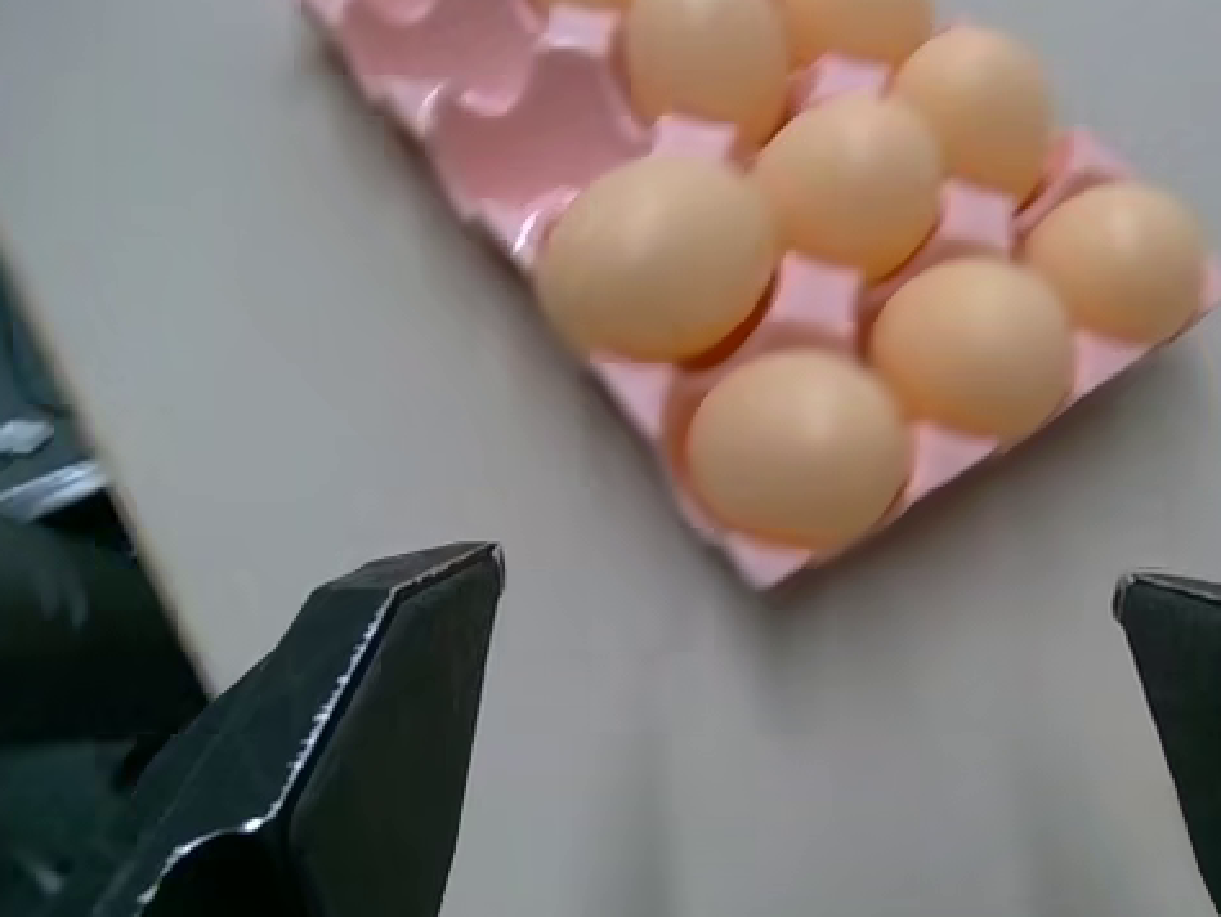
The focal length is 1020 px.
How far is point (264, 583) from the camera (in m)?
0.199
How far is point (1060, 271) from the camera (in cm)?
21.2
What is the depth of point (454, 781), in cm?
8.6
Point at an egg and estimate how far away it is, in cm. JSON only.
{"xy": [655, 269], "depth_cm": 18.8}
